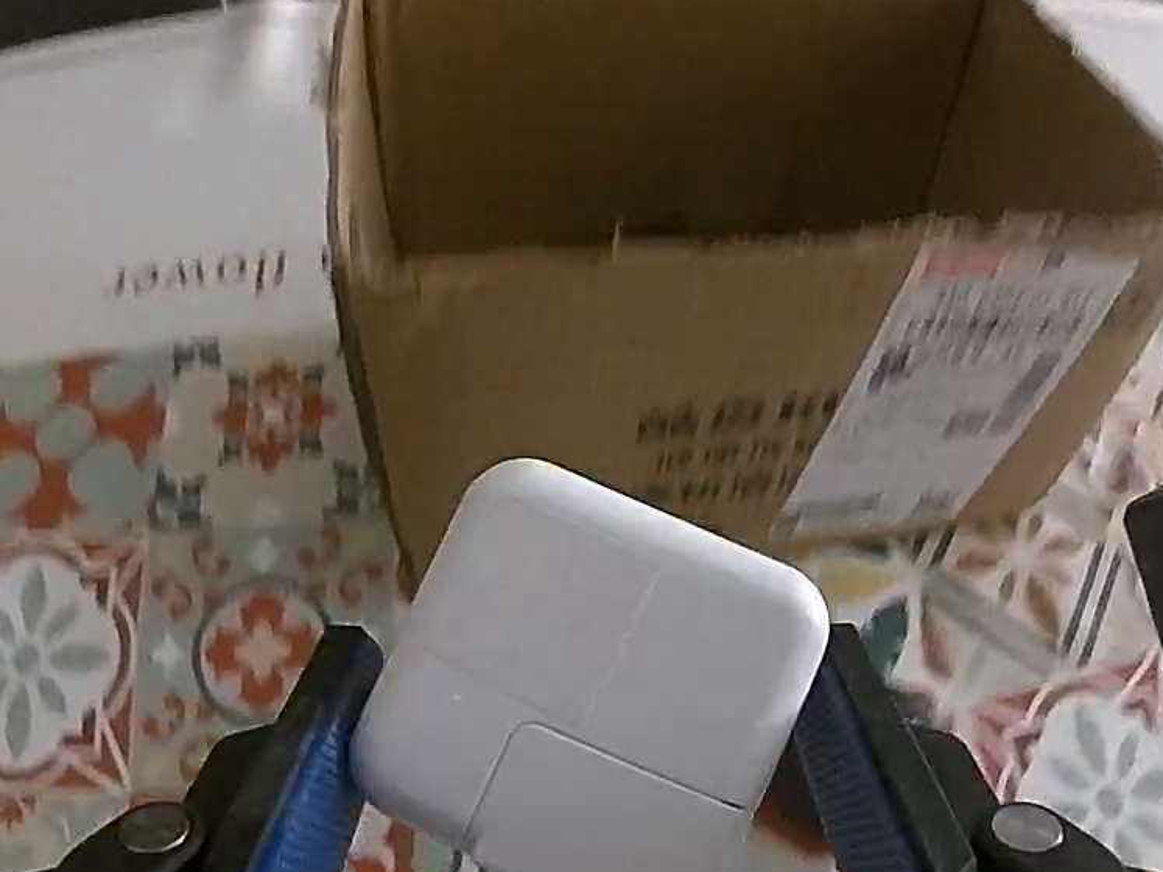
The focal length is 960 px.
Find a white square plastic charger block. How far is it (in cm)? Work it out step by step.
Position in the image: (584, 699)
Endpoints: (406, 618), (770, 773)
Size in the image = √((770 − 406)² + (773 − 618)²) = 396 px
Real size ≈ 4.3 cm
Depth = focal length × real size / size in the image = 960 × 4.3 / 396 = 10.4 cm
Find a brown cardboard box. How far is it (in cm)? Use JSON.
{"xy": [749, 313], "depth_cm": 21.8}
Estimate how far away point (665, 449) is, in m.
0.258
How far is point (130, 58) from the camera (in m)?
0.531
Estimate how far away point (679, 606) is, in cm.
10.0
